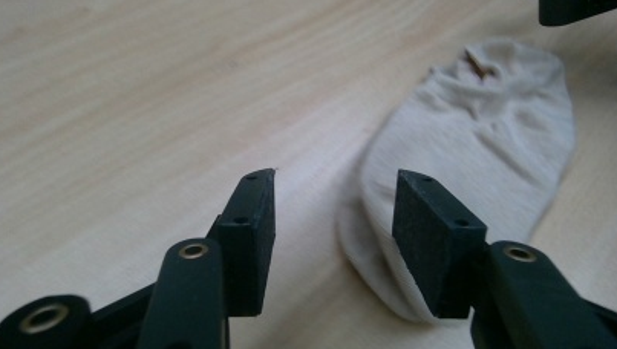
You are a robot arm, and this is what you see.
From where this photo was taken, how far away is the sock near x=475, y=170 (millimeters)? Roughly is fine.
The sock near x=475, y=170 sits about 173 mm away.
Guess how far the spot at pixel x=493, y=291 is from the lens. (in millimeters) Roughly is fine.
Maybe 63 mm.
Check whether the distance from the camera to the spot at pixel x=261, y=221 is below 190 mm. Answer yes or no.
Yes.
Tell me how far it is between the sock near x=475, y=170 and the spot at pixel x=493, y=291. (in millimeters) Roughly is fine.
Around 124 mm, point to point.
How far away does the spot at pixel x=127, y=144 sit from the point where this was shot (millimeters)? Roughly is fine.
It's 175 mm away.
